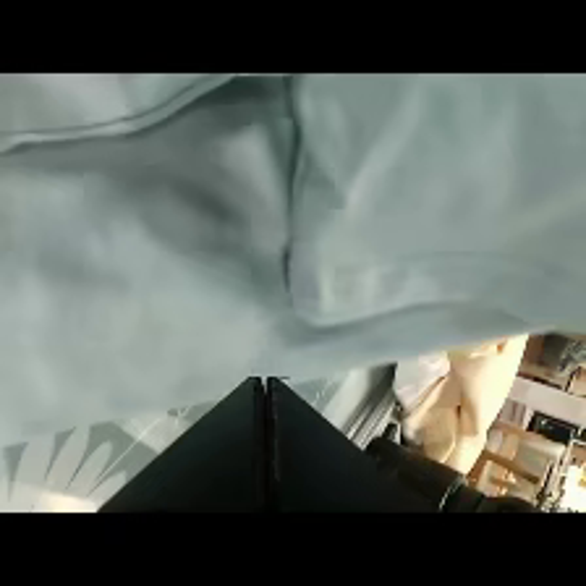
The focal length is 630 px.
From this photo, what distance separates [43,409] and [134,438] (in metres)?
0.059

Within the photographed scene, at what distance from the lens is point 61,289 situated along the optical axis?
21.4 centimetres

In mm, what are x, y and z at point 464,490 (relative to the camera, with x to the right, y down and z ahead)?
(148, 146, 488)

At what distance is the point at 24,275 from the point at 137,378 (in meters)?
0.072

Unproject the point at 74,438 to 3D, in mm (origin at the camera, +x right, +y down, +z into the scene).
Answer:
(-77, 53, 245)

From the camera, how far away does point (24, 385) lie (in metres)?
0.215

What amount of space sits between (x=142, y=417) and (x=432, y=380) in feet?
1.085

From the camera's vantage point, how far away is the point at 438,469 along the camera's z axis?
0.501 meters

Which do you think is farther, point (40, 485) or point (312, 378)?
point (312, 378)

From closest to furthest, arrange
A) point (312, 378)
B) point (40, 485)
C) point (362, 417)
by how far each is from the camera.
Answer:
point (40, 485) < point (312, 378) < point (362, 417)

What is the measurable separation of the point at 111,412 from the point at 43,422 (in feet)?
0.107

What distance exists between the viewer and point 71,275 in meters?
0.214

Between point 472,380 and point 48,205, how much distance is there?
1.409 ft

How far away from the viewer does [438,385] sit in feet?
1.808

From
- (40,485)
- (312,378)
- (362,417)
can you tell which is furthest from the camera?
(362,417)

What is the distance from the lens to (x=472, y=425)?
579 millimetres

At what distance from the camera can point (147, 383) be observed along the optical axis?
0.261m

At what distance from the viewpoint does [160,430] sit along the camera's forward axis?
290mm

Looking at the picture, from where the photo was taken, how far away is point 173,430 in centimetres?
29.7

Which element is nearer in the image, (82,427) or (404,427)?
(82,427)

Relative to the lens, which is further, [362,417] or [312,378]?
[362,417]

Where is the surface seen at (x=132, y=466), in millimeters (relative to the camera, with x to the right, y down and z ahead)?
(-63, 73, 280)
